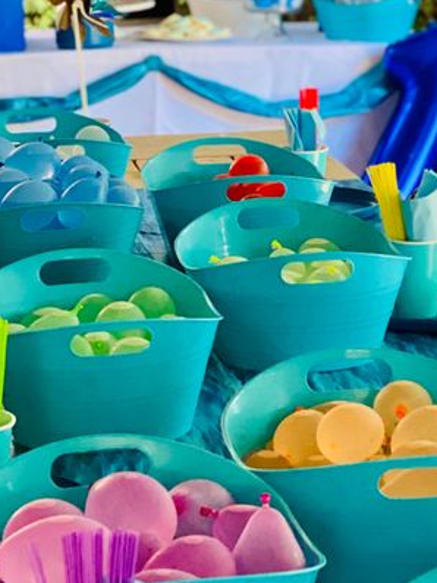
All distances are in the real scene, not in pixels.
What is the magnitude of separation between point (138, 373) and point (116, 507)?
1.64ft

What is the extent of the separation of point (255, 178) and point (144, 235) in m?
0.31

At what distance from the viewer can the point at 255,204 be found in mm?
2503

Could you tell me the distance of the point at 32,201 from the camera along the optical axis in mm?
2541

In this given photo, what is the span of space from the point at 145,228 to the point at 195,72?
2.59m

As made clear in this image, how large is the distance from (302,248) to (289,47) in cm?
341

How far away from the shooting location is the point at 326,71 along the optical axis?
572cm

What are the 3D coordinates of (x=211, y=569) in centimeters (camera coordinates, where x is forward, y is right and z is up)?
(122, 0, -19)

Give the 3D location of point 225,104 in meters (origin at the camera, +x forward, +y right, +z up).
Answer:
(5.54, 0.02, 0.59)

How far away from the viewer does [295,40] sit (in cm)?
583

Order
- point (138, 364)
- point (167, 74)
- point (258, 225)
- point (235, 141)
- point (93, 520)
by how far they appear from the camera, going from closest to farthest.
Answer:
point (93, 520)
point (138, 364)
point (258, 225)
point (235, 141)
point (167, 74)

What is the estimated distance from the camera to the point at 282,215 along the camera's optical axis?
2490 mm

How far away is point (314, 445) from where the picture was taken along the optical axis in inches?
61.6

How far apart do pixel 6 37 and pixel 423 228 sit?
3.46 m

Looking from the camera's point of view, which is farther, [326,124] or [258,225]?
[326,124]

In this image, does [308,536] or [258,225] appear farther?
[258,225]

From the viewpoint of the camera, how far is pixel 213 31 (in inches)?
229

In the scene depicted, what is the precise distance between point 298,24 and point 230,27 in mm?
452

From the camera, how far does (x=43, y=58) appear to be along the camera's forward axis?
17.9ft

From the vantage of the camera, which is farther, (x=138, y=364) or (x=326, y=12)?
(x=326, y=12)

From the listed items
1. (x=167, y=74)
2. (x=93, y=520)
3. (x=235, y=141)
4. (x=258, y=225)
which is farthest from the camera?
(x=167, y=74)

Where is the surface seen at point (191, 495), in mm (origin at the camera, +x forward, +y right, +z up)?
(1381, -21, -159)

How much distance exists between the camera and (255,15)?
6007 millimetres
